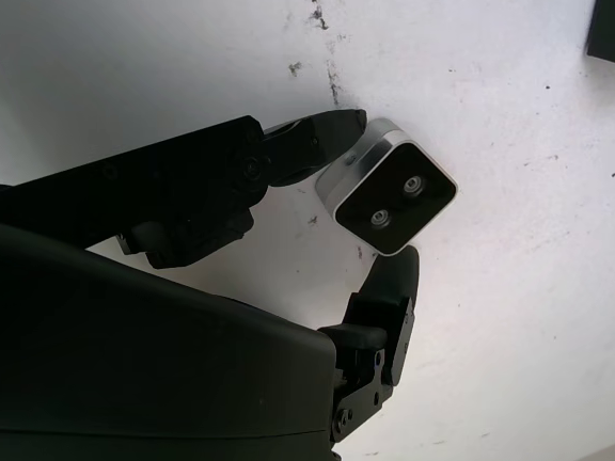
Less than 10 centimetres between the lens and the surface at x=531, y=254? Write 1 for yes and 0 for no.
Answer:
0
What distance is there between the surface at x=531, y=254 and the surface at x=507, y=50? I need it in cm. Roughly is fine. Write numbers in words.
Answer:
Ten centimetres
Taking depth into account, what's the distance between the surface at x=473, y=143 and the surface at x=517, y=81? I need it in cm. Roughly is fine. Write numbers in words.
Answer:
Three centimetres
Estimate the distance from the camera to the surface at x=507, y=50. I need it in cm. Roughly is fine. Write numbers in words.
Answer:
Fifteen centimetres
Camera distance of the surface at x=320, y=51? I need it in cm. Roughly is fine. Write numbers in words.
Answer:
Fourteen centimetres
How much distance separates the camera from the surface at x=467, y=54? I need it in cm. Roughly is fine. Write numbers in words.
Answer:
Fifteen centimetres
I'd like the distance from the camera to the surface at x=517, y=81. I need it in cm. Roughly is fine. Write numbers in words.
Answer:
Sixteen centimetres
